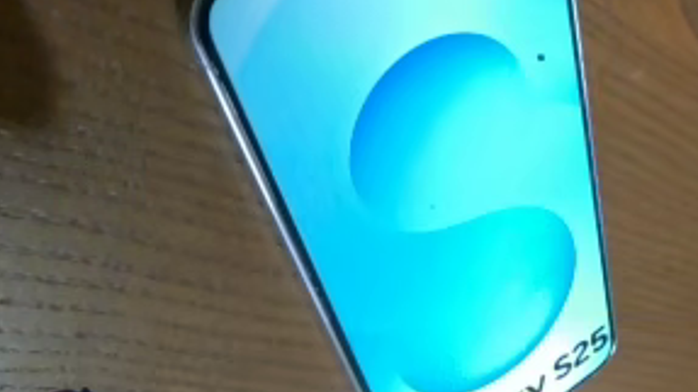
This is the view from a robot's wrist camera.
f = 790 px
true distance the spot at pixel [400, 152] to the spot at pixel [263, 366] = 5.3 cm
true distance the spot at pixel [62, 20] to the spot at pixel [176, 132] = 2.5 cm
true distance the spot at pixel [203, 52] to the spot at pixel [499, 278] = 8.8 cm
the spot at pixel [176, 132] depth estimate = 13.3 cm
the spot at pixel [400, 152] depth value = 14.7 cm
the spot at pixel [62, 20] vs the spot at pixel [263, 366] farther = the spot at pixel [263, 366]
the spot at pixel [499, 278] distance from viewpoint = 17.7 cm
